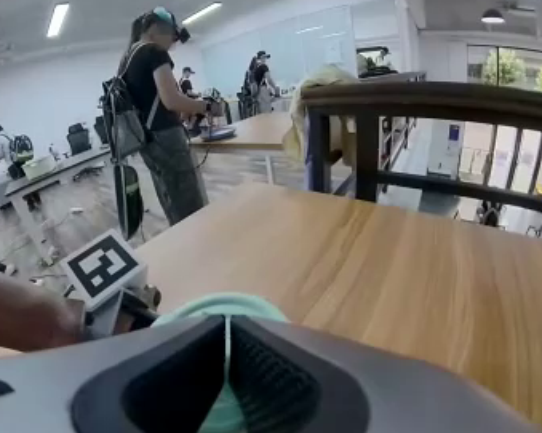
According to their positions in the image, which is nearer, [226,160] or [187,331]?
[187,331]

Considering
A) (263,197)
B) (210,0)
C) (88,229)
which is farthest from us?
(210,0)

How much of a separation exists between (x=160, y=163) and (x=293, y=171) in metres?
1.999

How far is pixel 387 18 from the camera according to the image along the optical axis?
11.424ft

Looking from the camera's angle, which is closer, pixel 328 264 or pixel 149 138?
pixel 328 264

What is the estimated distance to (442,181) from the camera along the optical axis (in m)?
0.568

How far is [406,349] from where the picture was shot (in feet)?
0.883

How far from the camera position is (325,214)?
1.812 feet

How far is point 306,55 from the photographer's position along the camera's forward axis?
4361 mm

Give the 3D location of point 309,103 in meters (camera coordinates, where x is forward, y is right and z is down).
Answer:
(0.638, 0.114, -0.314)

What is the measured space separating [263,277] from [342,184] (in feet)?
1.910

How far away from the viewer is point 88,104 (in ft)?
13.492

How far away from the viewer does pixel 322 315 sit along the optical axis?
32.8 centimetres

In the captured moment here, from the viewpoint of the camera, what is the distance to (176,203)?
120.3cm

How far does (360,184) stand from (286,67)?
497.6 centimetres

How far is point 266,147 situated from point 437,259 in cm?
93.5

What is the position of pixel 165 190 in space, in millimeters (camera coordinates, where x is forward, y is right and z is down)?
(1170, -547, -131)

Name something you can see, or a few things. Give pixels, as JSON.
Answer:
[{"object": "dark railing", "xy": [510, 111]}]
